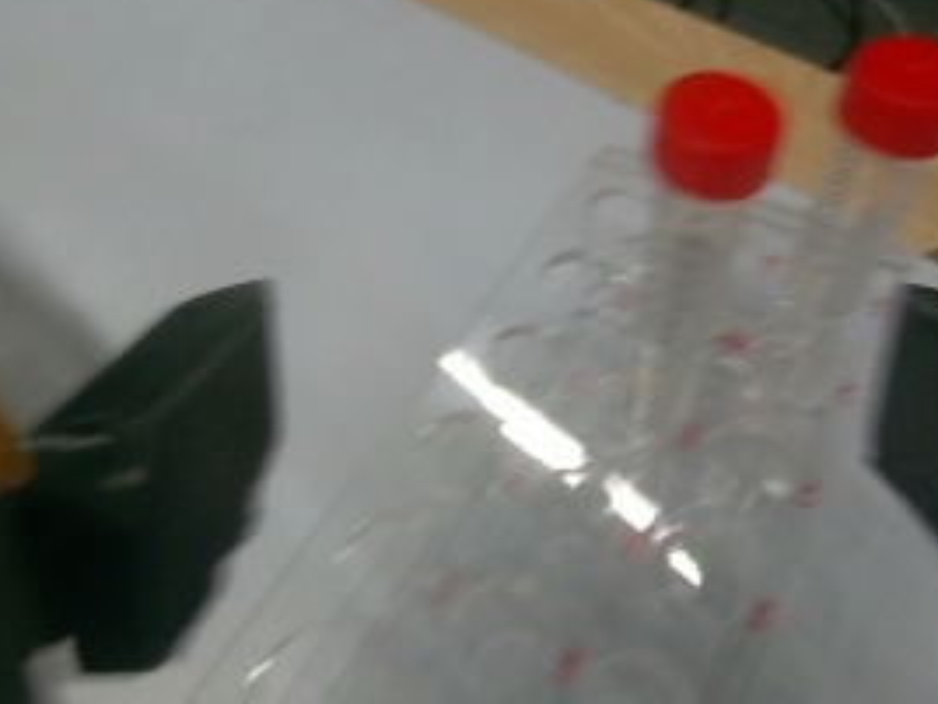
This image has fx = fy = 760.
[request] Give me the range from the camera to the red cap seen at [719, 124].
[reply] 117 millimetres
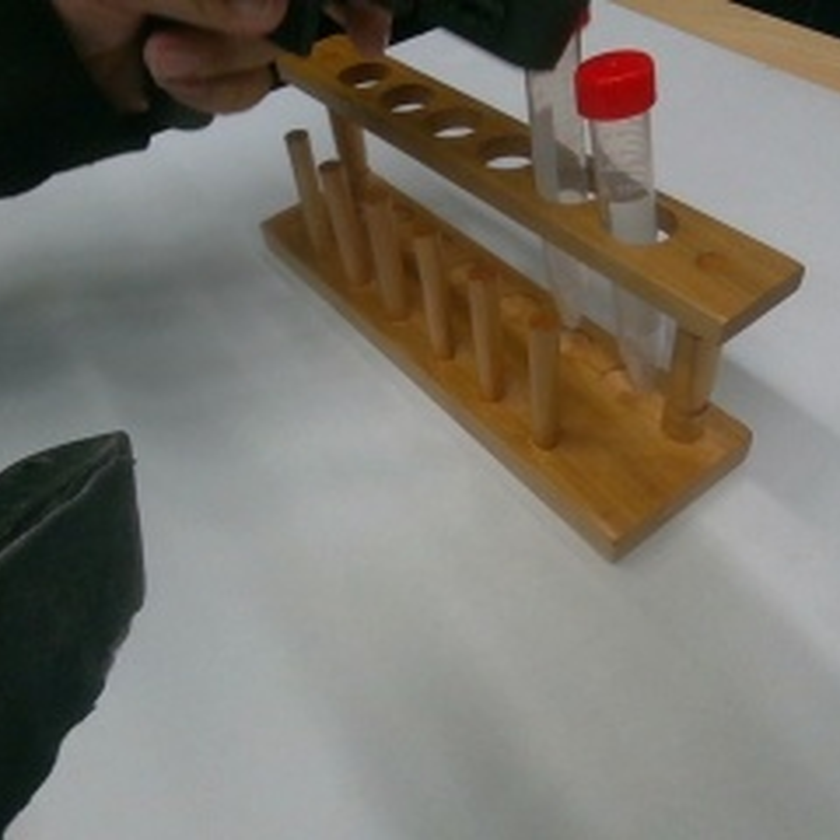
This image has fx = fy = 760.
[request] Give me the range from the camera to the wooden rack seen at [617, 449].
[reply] 262 millimetres
